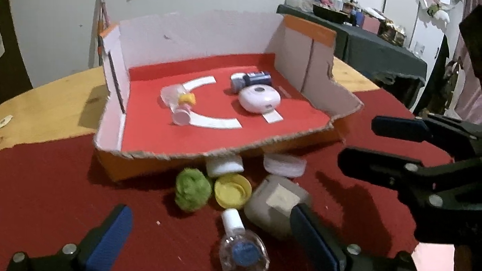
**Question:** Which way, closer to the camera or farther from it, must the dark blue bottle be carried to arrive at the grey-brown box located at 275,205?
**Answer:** Closer

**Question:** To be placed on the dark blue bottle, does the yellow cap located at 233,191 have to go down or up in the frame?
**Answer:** Up

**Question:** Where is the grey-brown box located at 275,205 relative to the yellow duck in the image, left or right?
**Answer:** Right

